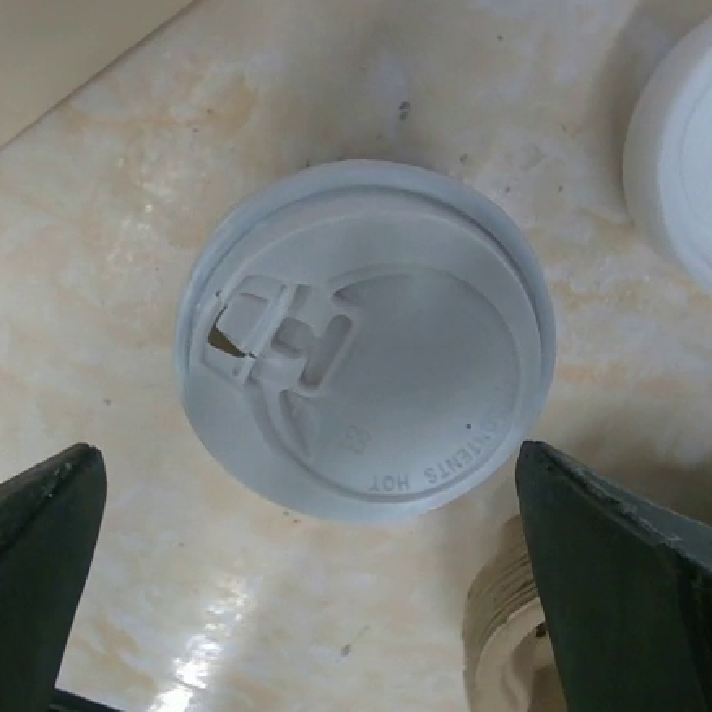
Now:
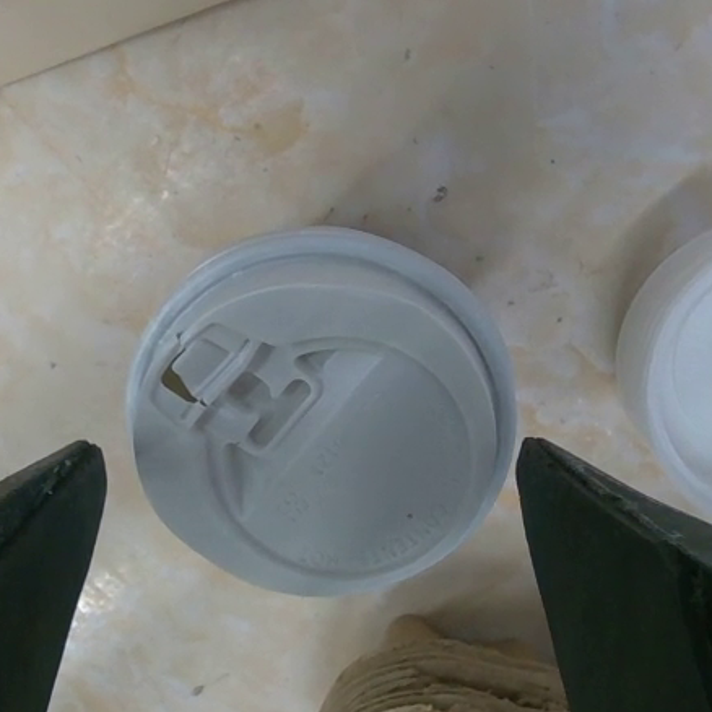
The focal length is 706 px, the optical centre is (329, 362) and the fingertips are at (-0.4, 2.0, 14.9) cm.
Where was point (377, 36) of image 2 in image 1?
out of view
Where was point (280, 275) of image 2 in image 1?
[295, 219]
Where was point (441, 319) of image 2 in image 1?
[453, 222]
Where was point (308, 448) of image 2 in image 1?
[360, 380]
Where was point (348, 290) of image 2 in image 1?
[361, 216]
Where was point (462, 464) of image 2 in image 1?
[510, 364]
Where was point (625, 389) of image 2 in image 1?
[647, 232]
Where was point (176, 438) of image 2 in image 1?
[232, 396]
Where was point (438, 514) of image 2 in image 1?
[495, 418]
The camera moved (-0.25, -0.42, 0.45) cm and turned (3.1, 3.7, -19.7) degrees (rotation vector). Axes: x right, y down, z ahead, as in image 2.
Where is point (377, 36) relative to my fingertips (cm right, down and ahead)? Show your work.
Same point in image 1: out of view, so can't triangulate
Depth ≈ 21.9 cm
Right of the camera = (x − centre x) × depth / focal length = (377 − 329) × 21.9 / 706 = 1.5 cm
Down from the camera = (y − centre y) × depth / focal length = (36 − 362) × 21.9 / 706 = -10.1 cm
Offset = (right, down, depth) − fingertips = (1.5, -10.1, 21.9) − (-0.4, 2.0, 14.9) = (1.9, -12.1, 7.0) cm
Between the fingers? no
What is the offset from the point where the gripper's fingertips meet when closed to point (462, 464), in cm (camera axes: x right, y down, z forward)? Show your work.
Same point in image 1: (510, 364)
Lens distortion: small
With the camera's turn undone = (510, 364) rotated by (-3.1, -3.7, 19.7) degrees = (446, 454)
Disparity in x = 446 − 462 = -16 px
Pixels from centre = 446 − 329 = 117 px
Depth = (focal length × move right − pixels from centre × move ahead) / disparity = (706 × (-0.25) − 117 × 0.45) / (-16) = (-176.5 − 52.65) / (-16) = -229.15 / (-16) = 14.3 cm
Right of the camera = (x − centre x) × depth / focal length = (462 − 329) × 14.3 / 706 = 2.7 cm
Down from the camera = (y − centre y) × depth / focal length = (464 − 362) × 14.3 / 706 = 2.1 cm
Offset = (right, down, depth) − fingertips = (2.7, 2.1, 14.3) − (-0.4, 2.0, 14.9) = (3.1, 0.1, -0.6) cm
Between the fingers? maybe
